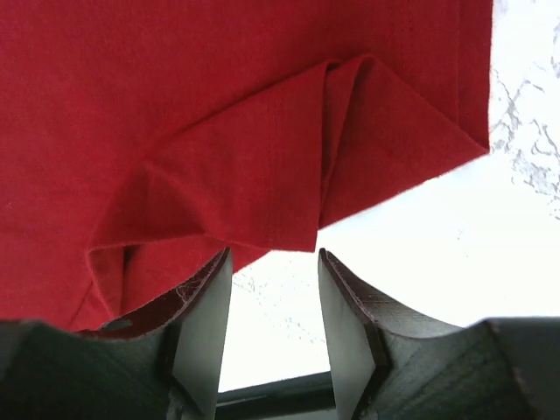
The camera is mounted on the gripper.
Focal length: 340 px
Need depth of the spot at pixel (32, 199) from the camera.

20.6cm.

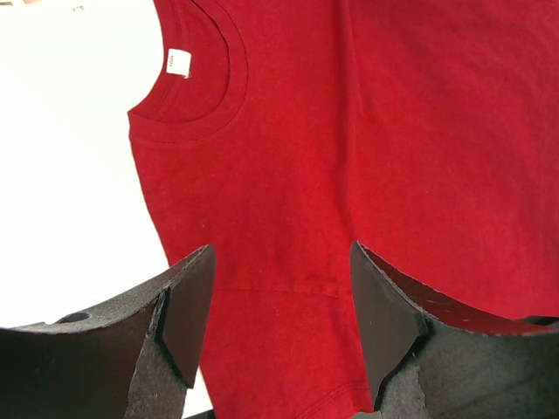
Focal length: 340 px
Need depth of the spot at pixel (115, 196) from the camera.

30.9cm.

